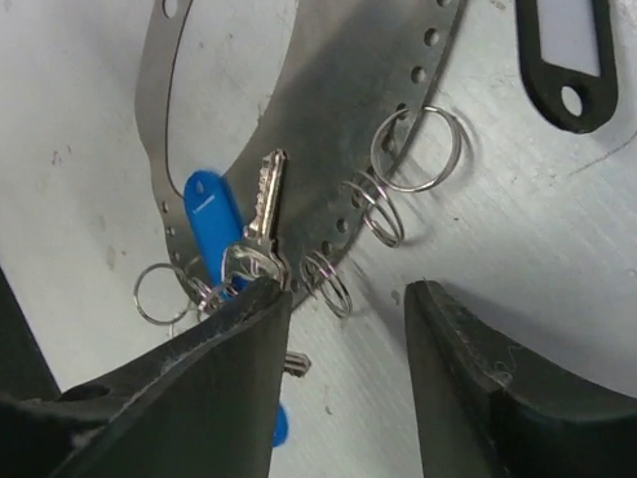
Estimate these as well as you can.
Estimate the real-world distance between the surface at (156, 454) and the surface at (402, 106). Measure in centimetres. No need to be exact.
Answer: 11 cm
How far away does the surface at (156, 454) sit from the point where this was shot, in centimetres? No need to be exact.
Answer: 6 cm
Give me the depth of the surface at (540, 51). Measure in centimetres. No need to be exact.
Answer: 10 cm
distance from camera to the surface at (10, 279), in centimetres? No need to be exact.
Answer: 34 cm
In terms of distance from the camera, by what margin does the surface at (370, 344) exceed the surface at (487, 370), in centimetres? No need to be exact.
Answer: 8 cm
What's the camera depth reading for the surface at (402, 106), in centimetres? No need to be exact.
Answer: 14 cm
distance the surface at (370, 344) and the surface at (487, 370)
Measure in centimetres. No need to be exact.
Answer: 8 cm
